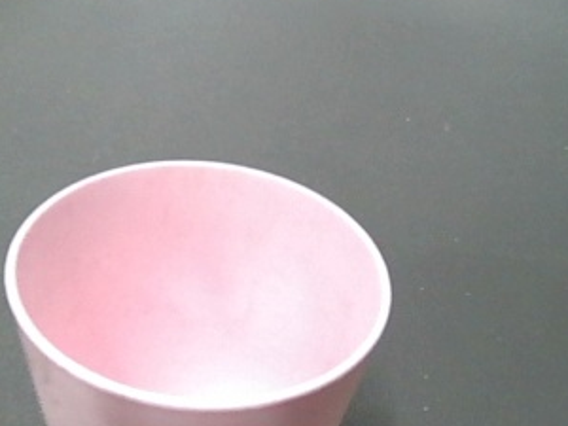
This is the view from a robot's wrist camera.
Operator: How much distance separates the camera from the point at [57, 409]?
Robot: 13.2 centimetres
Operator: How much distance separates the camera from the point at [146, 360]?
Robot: 19.3 centimetres
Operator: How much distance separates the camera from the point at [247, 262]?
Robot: 18.4 centimetres
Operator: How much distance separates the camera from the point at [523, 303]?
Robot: 27.9 centimetres
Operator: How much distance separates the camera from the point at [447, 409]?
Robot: 23.1 centimetres
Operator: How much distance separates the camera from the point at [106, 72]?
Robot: 39.7 centimetres
